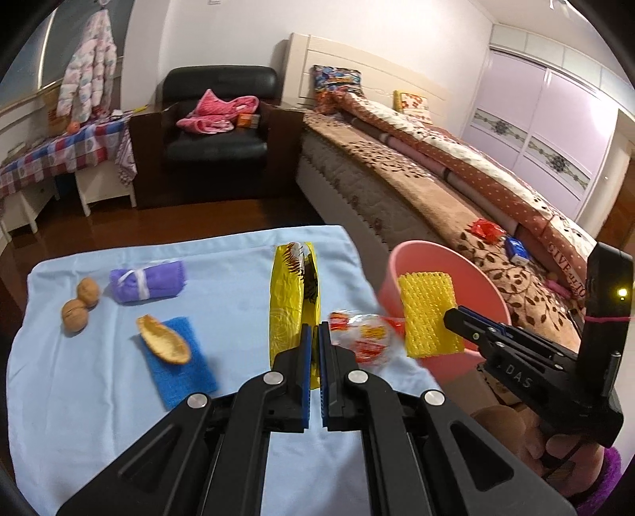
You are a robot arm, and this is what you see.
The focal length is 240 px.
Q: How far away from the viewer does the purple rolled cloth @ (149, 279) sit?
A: roughly 0.229m
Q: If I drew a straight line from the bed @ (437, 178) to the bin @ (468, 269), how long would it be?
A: roughly 0.541m
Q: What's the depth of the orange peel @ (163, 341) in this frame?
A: roughly 0.198m
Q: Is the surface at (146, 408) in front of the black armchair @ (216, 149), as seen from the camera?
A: yes
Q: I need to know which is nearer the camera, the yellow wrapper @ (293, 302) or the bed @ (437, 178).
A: the yellow wrapper
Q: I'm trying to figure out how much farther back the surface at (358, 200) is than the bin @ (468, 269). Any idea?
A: roughly 0.495m
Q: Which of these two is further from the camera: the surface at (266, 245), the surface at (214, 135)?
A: the surface at (214, 135)
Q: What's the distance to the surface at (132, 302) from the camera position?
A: roughly 0.228m
